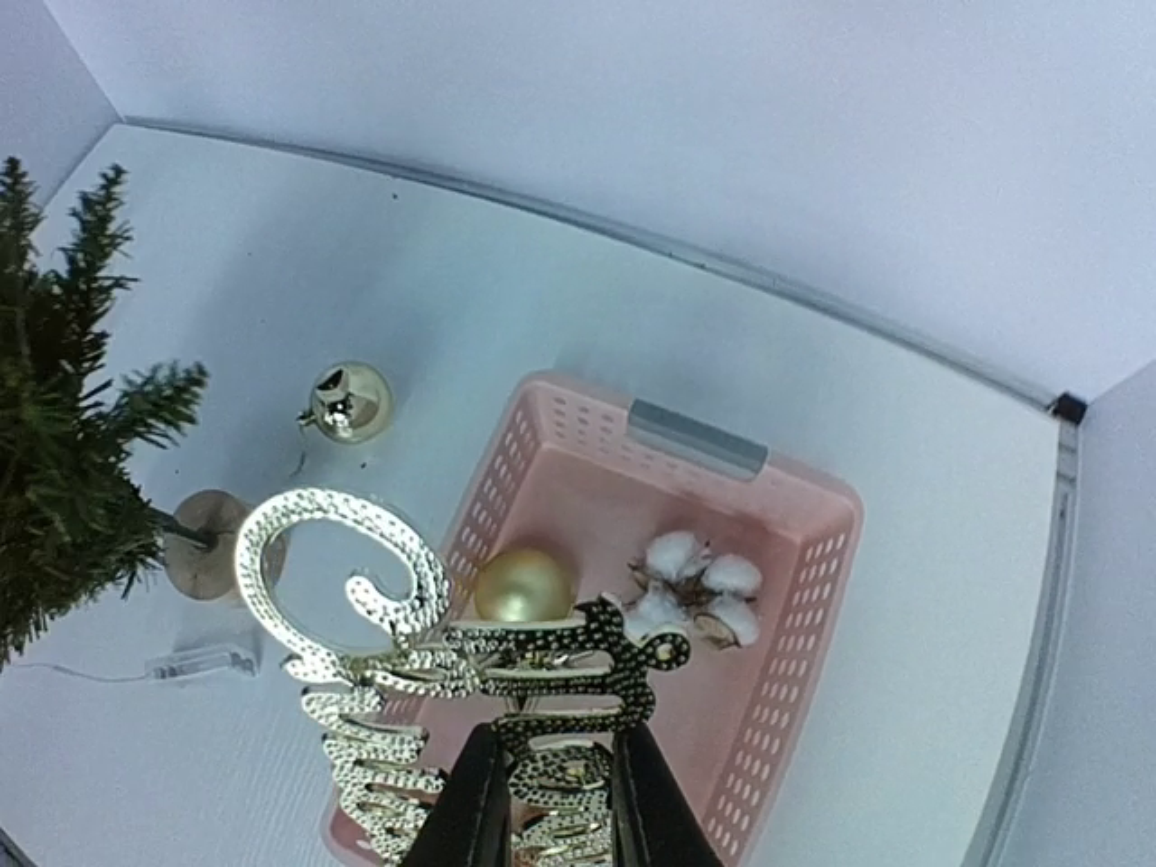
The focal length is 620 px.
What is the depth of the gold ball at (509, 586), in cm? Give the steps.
Actual span ≈ 5.7 cm
Edges: (475, 586), (573, 586)
Span in pixels = 573 − 475 = 98 px
Distance from the camera = focal length × actual span ÷ span in pixels = 620 × 5.7 ÷ 98 = 36.1 cm
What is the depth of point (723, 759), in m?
0.35
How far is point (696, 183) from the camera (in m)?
0.43
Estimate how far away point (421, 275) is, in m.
0.48
